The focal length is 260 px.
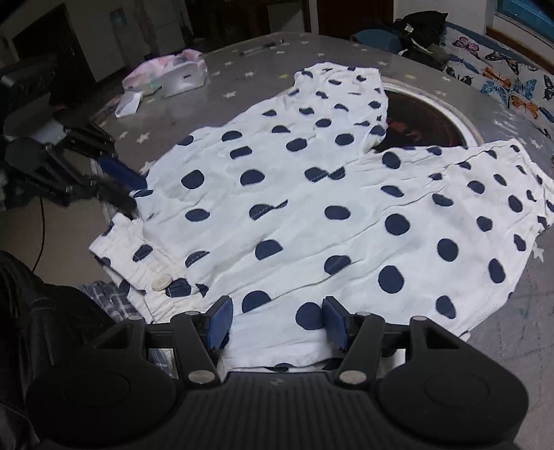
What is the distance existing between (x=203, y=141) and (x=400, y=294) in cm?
24.6

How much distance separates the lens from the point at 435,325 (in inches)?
3.01

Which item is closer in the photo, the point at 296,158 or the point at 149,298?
the point at 149,298

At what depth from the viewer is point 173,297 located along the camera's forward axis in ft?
0.495

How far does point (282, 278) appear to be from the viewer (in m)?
0.156

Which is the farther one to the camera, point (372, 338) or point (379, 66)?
point (379, 66)

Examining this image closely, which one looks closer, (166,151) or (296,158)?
(296,158)

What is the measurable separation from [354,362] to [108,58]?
204.50 inches

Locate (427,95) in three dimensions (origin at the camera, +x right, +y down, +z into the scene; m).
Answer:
(0.269, -0.261, 0.351)

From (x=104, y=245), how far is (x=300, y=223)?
17.5 cm

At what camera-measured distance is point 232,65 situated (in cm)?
49.4

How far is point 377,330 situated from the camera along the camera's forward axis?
0.268 ft

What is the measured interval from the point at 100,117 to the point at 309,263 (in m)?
0.612

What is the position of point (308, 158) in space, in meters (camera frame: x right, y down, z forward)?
(0.030, -0.078, 0.233)

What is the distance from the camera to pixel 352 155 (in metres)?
0.231

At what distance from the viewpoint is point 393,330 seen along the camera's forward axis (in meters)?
0.085

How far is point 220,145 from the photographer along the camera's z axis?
0.256 metres
